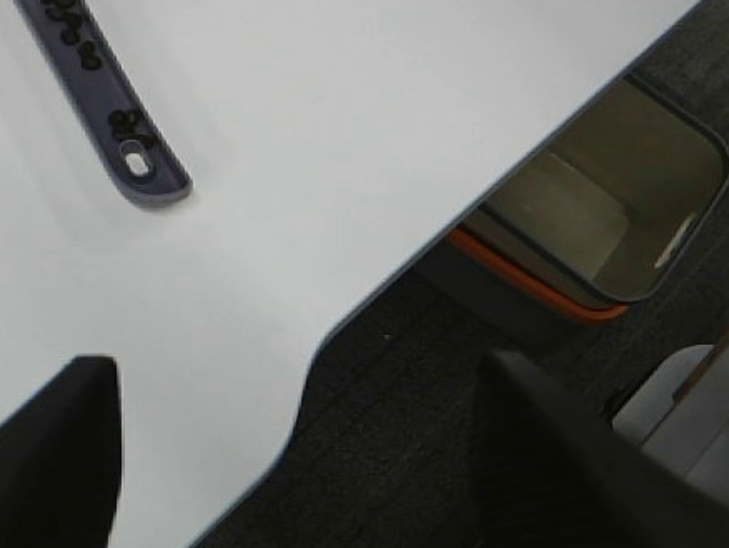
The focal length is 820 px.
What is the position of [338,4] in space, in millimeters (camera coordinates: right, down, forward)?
(-13, -142, 425)

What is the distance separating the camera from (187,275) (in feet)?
1.18

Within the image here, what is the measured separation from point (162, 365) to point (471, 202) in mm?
160

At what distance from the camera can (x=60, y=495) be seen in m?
0.10

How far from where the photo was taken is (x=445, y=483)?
103.7cm

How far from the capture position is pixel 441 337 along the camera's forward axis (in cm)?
110.6

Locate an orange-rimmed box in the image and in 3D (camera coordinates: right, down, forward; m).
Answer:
(598,210), at (0.303, -0.084, 1.099)

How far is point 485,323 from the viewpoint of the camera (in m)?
1.11

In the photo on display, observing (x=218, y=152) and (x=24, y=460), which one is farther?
(x=218, y=152)

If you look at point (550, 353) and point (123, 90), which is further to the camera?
point (550, 353)

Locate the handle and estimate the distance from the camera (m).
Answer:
(130, 127), 0.380 m

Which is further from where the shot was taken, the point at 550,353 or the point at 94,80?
the point at 550,353

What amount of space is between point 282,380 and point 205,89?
15.1 cm

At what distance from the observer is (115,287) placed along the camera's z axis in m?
0.35

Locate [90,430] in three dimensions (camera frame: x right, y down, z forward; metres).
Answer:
(-0.035, 0.020, 0.105)

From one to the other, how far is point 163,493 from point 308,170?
0.512ft

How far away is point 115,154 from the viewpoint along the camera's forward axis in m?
0.38

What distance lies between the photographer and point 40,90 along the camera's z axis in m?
0.39

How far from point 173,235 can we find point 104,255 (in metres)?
0.03
